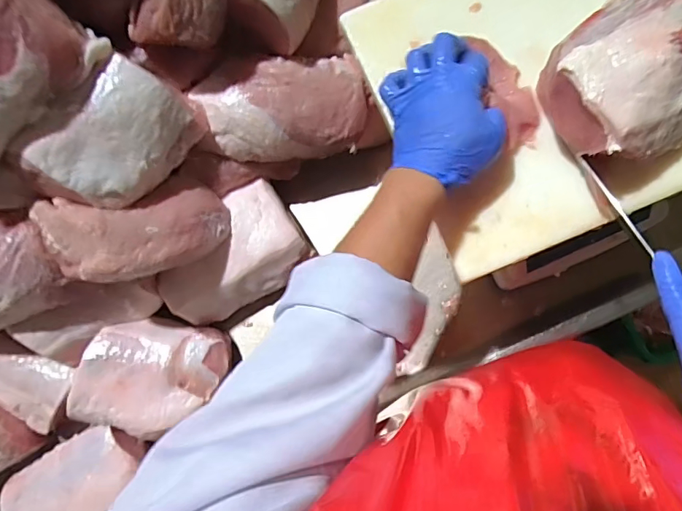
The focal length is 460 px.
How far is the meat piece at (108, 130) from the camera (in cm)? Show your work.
Opposite edges: (45, 195), (174, 86)
True size ≈ 17.8 cm
Size in pixels = √((174 - 45)² + (195 - 86)²) = 169 px
Distance = focal length · true size / size in pixels = 460 · 17.8 / 169 = 48.4 cm
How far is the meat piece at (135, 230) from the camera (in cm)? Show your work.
Opposite edges: (46, 248), (229, 213)
True size ≈ 20.8 cm
Size in pixels = √((229 - 46)² + (248 - 213)²) = 186 px
Distance = focal length · true size / size in pixels = 460 · 20.8 / 186 = 51.4 cm
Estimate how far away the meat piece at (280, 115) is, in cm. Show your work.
Opposite edges: (189, 98), (370, 96)
True size ≈ 21.6 cm
Size in pixels = √((370 - 189)² + (98 - 96)²) = 181 px
Distance = focal length · true size / size in pixels = 460 · 21.6 / 181 = 54.9 cm
